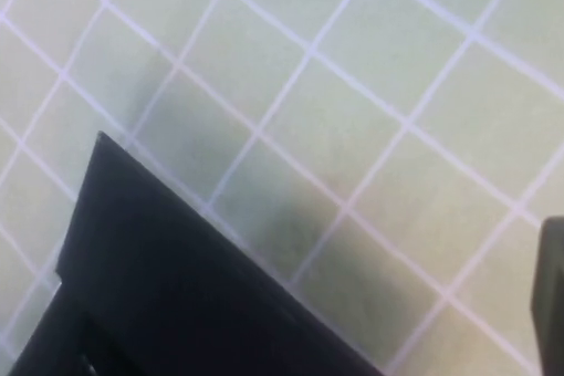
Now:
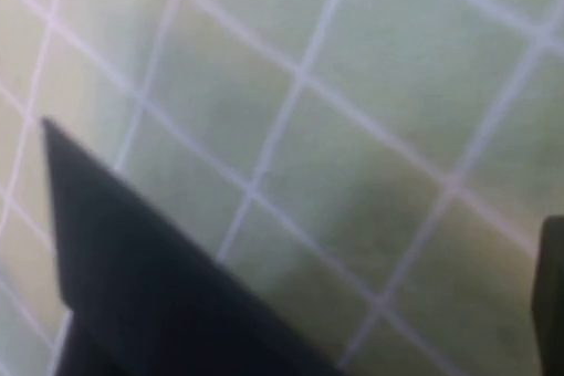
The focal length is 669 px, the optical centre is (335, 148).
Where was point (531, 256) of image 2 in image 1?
[388, 253]
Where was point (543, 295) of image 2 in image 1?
on the gripper
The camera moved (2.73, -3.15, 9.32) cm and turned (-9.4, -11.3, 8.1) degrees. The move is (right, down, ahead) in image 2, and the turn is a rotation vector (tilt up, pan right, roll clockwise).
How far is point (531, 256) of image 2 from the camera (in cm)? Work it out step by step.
Same point in image 1: (388, 253)
Lens distortion: small
Corrected for the turn = (388, 253) rotated by (9.4, 11.3, -8.1) degrees = (530, 126)
Parallax in y = 126 - 256 = -130 px
Pixels from centre = 126 - 148 = -22 px
Depth = (focal length × move down - pixels from centre × move ahead) / parallax = (669 × (-3.15) - (-22) × 9.32) / (-130) = (-2107.35 - (-205.04)) / (-130) = -1902.31 / (-130) = 14.6 cm
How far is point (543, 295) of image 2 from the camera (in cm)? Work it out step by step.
Same point in image 1: it moves with the camera, so can't triangulate
Depth ≈ 11.5 cm
